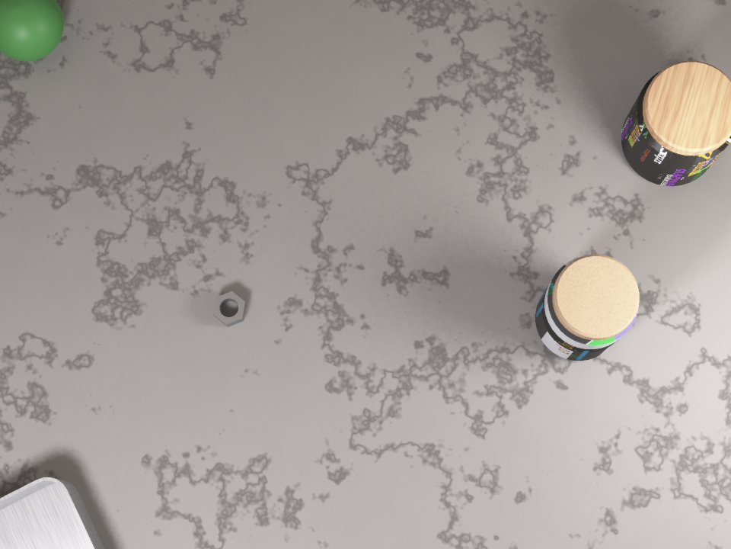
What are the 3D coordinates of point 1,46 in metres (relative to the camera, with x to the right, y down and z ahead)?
(-0.317, -0.198, 1.207)

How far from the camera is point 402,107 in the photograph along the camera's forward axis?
4.066 feet

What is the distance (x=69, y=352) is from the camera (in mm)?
1199

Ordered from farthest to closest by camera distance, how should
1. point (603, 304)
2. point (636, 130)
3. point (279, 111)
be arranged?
1. point (279, 111)
2. point (636, 130)
3. point (603, 304)

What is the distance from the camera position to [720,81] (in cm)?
113.4

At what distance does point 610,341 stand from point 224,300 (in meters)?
0.332

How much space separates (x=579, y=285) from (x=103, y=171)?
1.432ft

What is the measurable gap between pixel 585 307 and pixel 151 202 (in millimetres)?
397

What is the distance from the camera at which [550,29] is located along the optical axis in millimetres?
1253

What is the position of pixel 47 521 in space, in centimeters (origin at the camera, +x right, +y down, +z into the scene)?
(-26.8, 20.8, 116.7)

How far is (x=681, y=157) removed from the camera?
1140 mm

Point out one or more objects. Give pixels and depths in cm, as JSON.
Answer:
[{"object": "jar", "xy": [678, 123], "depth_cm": 112.7}, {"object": "ball", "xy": [30, 28], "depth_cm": 119.4}]

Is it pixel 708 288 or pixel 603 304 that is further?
pixel 708 288

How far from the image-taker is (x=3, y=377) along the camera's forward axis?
119.5cm

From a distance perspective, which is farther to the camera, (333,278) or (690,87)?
(333,278)

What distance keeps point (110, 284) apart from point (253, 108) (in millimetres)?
202

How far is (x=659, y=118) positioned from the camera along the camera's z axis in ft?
3.701

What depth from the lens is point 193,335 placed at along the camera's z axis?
1201mm
